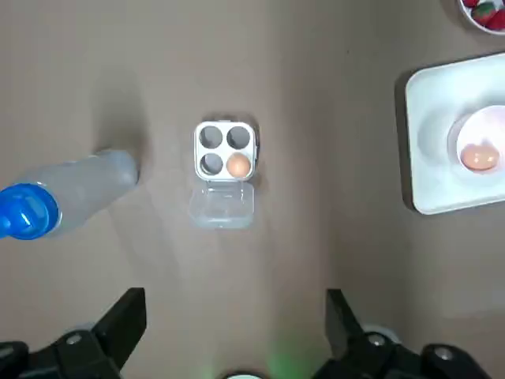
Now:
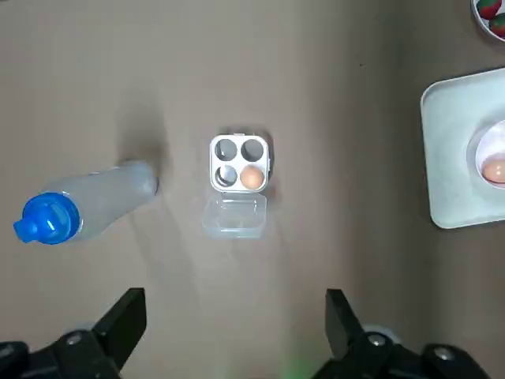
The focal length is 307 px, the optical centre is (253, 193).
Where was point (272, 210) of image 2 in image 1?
[259, 198]
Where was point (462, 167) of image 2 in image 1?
[444, 154]
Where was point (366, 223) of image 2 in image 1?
[351, 211]
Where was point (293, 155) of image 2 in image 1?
[280, 142]
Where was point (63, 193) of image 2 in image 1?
[38, 184]
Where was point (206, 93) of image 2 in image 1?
[189, 77]
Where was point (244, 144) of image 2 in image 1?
[230, 131]
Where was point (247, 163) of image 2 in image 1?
[233, 151]
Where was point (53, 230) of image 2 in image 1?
[28, 224]
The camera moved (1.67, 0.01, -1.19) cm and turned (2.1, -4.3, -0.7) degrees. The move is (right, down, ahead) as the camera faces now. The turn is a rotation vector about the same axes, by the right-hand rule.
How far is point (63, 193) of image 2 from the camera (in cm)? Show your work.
Same point in image 1: (38, 184)
Lens distortion: small
Without the rotation = (38, 184) rotated by (-2.1, 4.3, 0.7) degrees = (71, 193)
Parallax in x = 71 - 63 = 8 px, too small to triangulate
Estimated depth ≈ 37.4 cm
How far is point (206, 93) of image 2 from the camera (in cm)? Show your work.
Same point in image 1: (189, 77)
Lens distortion: small
Without the rotation = (189, 77) rotated by (-2.1, 4.3, 0.7) degrees = (215, 90)
Parallax in x = 215 - 206 = 9 px, too small to triangulate
Estimated depth ≈ 55.6 cm
